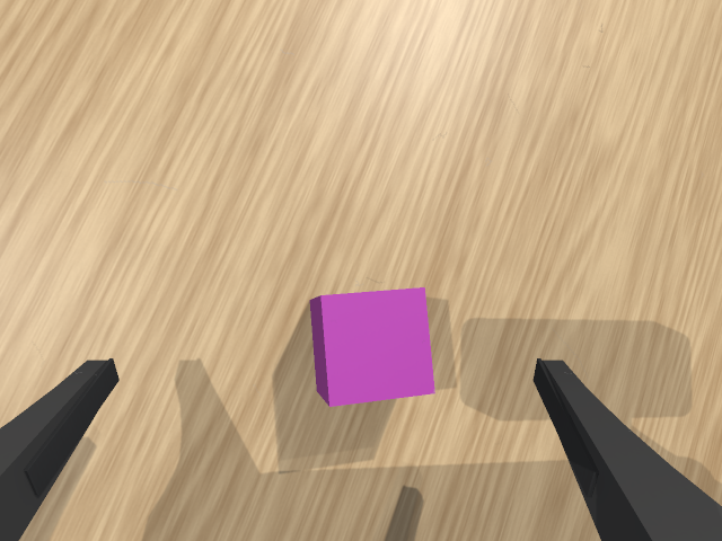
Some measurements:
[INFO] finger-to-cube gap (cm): 1.6
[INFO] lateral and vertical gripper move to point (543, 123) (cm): right 6.9, up 3.8
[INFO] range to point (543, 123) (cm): 16.8
